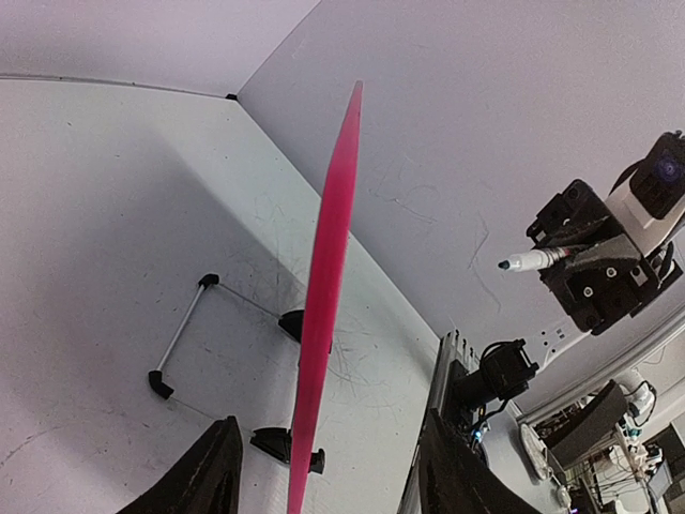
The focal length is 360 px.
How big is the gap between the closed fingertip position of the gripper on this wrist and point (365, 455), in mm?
336

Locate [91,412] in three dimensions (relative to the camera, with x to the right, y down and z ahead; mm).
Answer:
(-173, 116, 204)

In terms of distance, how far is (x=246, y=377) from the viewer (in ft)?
1.099

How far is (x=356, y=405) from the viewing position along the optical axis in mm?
423

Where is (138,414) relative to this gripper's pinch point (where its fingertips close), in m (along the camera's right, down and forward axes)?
(-0.148, 0.073, 0.137)

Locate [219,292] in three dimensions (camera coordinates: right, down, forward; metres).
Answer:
(-0.123, 0.046, 0.383)

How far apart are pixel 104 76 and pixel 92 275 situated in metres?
0.397

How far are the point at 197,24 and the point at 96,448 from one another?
63.1cm

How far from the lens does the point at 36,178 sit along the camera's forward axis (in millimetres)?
275

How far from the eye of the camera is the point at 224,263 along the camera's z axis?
0.418m

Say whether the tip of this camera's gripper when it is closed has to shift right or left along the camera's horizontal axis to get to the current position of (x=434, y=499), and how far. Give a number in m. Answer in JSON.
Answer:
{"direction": "right", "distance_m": 0.026}

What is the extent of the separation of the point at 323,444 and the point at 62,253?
314 millimetres

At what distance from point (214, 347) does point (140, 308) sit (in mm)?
80

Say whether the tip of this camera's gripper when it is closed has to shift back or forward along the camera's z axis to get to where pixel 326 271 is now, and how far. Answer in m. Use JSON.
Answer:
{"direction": "back", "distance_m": 0.023}

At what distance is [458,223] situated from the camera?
27.79 inches

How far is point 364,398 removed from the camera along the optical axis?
0.441 meters

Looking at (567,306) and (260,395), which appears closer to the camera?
(567,306)

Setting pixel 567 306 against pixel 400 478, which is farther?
pixel 400 478

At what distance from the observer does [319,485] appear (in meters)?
0.302

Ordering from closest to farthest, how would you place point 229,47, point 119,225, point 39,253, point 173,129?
point 39,253, point 119,225, point 173,129, point 229,47

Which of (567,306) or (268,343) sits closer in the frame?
(567,306)

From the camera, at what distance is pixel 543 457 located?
0.676m

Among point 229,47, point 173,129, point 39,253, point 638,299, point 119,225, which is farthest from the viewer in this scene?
point 229,47

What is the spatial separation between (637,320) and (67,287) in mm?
976

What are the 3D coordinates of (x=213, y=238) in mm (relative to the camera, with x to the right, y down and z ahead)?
(-147, -15, 431)

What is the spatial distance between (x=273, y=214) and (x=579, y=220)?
1.507ft

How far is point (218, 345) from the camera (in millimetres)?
337
